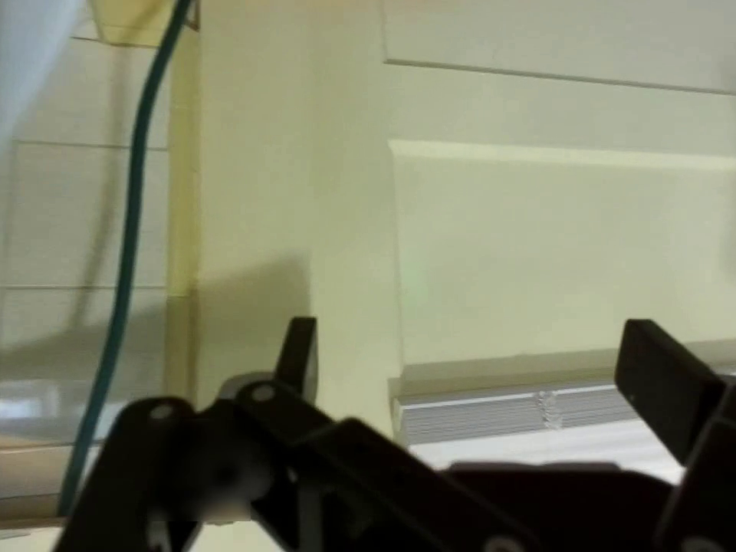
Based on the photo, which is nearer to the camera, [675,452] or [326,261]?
[675,452]

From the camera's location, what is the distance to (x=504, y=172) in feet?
1.48

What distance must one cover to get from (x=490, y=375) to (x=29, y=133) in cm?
36.2

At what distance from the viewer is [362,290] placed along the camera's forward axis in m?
0.40

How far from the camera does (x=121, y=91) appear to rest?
395 mm

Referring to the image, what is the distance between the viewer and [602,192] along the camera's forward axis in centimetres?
46.7

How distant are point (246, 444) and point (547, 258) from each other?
1.232 feet

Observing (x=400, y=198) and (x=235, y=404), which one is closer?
(x=235, y=404)

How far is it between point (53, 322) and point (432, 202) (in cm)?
27.7

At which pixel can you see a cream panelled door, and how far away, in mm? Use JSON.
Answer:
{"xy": [554, 254], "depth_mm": 447}

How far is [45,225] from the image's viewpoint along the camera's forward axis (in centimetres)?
37.1

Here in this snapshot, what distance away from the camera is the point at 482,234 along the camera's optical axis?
0.44 m

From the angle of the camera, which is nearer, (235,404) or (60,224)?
(235,404)

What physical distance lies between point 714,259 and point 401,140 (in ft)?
0.93

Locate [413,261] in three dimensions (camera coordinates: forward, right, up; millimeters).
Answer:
(418, 34, 11)

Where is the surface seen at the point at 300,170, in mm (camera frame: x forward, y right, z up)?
(407, -49, 76)

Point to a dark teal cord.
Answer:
[129,230]

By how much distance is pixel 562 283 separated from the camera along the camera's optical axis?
0.44m

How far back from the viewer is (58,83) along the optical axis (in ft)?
1.27
